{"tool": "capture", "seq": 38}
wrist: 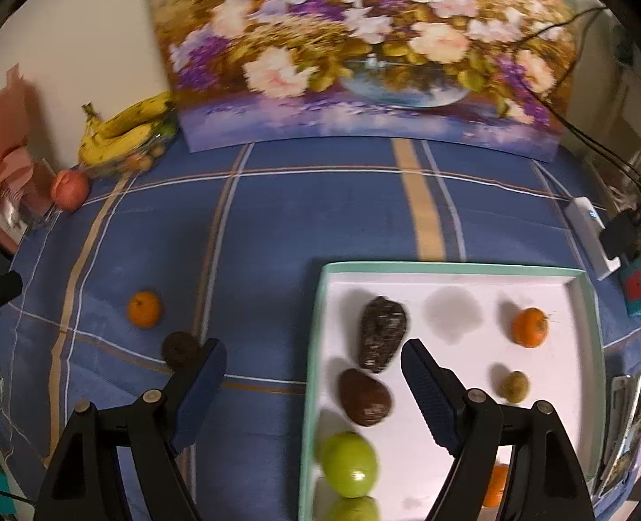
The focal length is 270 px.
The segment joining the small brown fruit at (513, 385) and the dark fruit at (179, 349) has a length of 26.8 cm.
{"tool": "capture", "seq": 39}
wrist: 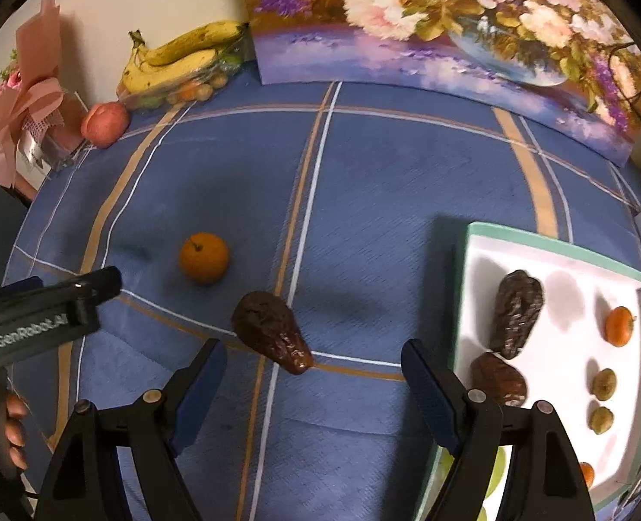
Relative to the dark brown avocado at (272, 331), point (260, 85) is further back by 14.4 cm.
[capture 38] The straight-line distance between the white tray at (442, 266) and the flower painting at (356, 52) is 25.6 cm.
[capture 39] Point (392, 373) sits 14.6 cm from the camera.
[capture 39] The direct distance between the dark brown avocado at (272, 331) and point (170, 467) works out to 9.9 cm.
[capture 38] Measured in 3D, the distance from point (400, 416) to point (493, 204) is 24.5 cm.
